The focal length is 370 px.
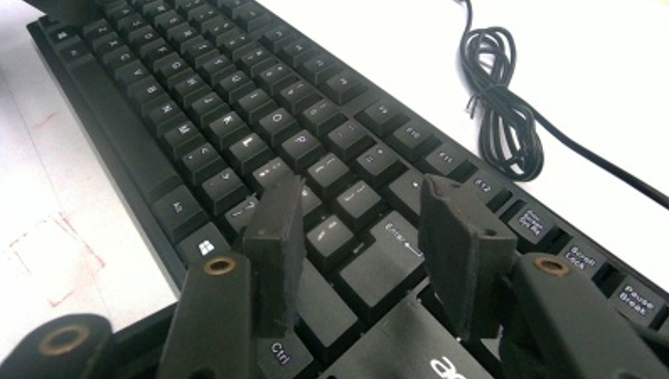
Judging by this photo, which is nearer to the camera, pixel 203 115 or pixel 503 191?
pixel 503 191

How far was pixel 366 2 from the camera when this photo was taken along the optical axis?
26.9 cm

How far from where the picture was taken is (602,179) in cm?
17.4

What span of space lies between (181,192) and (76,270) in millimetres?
56

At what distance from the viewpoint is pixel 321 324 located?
120mm

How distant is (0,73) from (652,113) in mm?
392

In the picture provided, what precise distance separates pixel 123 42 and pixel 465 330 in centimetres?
23.7

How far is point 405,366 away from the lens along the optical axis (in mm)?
115

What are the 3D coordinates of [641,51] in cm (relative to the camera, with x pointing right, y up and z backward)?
(19.7, 8.9, -23.5)

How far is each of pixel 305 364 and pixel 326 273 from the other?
31 mm

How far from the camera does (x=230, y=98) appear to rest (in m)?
0.183

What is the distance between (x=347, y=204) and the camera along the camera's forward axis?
14.3 cm

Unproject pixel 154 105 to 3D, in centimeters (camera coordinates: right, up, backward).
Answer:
(-9.1, 4.2, -18.2)

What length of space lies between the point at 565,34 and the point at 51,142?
0.324 metres

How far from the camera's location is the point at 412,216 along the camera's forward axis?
0.465 feet

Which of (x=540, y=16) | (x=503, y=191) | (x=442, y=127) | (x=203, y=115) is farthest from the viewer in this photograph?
(x=540, y=16)

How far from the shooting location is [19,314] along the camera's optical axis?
0.469 ft

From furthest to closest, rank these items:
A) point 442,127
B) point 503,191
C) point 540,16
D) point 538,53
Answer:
point 540,16 > point 538,53 > point 442,127 > point 503,191

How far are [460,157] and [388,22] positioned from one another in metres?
0.144

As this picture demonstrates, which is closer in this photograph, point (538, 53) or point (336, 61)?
point (336, 61)

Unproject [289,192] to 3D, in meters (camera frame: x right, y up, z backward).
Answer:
(-0.011, -0.001, -0.090)

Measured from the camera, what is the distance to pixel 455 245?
0.257ft

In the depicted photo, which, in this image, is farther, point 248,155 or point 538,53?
point 538,53
